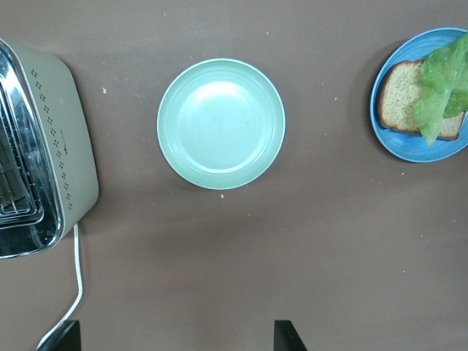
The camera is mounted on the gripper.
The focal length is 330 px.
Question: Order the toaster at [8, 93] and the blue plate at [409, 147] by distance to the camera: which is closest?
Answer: The toaster.

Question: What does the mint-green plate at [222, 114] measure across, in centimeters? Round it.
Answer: Around 20 cm.

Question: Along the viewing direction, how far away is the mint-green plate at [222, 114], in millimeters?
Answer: Around 519 mm.

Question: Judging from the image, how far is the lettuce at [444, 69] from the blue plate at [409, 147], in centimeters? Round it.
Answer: Around 12 cm.

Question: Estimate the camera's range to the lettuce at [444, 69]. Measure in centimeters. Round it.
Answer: Around 48 cm.

